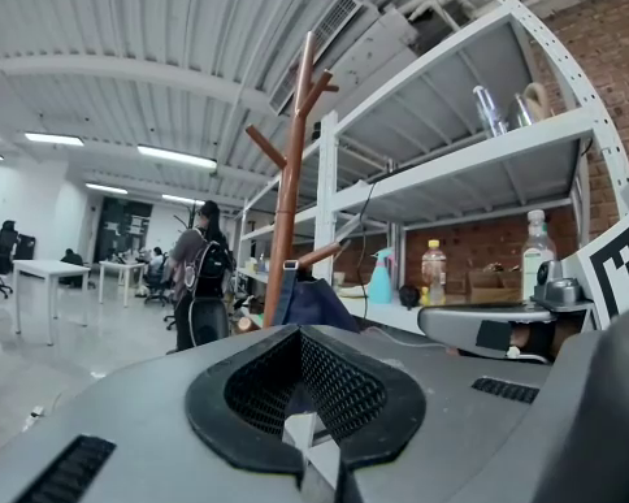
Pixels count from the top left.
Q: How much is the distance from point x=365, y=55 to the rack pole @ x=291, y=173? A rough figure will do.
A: Best guess: 144 cm.
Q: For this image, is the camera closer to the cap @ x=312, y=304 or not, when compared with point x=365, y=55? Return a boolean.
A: true
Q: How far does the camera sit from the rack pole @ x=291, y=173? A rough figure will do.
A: The rack pole @ x=291, y=173 sits about 30 cm away.
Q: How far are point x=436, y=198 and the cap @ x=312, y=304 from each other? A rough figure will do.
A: Just about 69 cm.
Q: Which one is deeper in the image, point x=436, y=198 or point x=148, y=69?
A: Point x=148, y=69 is further.
